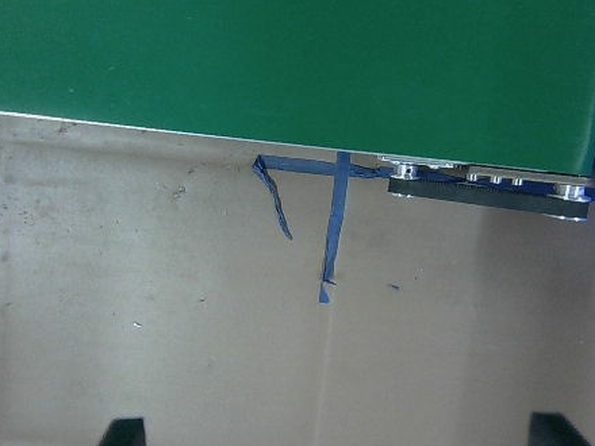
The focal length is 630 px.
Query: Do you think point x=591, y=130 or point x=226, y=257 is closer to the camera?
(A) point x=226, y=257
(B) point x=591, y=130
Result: B
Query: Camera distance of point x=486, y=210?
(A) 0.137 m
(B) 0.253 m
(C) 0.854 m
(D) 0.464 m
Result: D
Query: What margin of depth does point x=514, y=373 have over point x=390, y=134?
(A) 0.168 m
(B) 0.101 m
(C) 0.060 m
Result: B
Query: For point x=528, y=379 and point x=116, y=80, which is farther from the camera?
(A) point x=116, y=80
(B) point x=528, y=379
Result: B
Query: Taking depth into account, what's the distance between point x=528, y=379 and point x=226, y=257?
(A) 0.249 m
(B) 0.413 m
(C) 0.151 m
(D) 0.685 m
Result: A
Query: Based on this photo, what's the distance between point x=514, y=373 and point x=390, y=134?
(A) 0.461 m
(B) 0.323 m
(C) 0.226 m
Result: C
